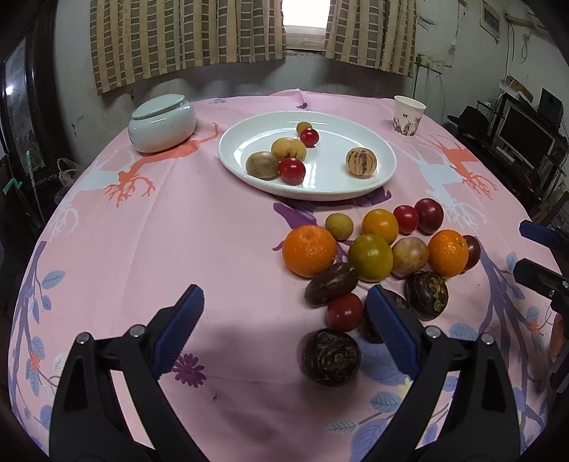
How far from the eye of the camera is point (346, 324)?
14.1cm

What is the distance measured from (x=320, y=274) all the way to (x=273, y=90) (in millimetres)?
1008

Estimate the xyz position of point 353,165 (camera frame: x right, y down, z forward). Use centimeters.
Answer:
(8.8, -7.8, 26.7)

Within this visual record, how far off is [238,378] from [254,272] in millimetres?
92

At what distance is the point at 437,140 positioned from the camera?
0.405 m

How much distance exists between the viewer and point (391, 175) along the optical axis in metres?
0.238

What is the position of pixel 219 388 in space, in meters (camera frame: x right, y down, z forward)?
(-0.046, 0.116, 0.119)

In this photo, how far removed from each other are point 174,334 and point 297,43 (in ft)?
3.591

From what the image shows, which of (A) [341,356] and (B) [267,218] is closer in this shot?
(A) [341,356]

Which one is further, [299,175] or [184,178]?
[184,178]

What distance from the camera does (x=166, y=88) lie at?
30.64 inches

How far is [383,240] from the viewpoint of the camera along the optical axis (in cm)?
17.3

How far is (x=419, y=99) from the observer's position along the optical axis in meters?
0.922

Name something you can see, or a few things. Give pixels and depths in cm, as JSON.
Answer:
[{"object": "dark ridged fruit", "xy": [330, 356], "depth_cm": 12.3}]

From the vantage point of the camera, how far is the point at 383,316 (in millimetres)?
90

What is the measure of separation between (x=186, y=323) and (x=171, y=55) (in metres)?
1.080

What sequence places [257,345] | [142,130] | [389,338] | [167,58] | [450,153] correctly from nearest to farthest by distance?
1. [389,338]
2. [257,345]
3. [142,130]
4. [450,153]
5. [167,58]

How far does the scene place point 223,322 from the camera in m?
0.155
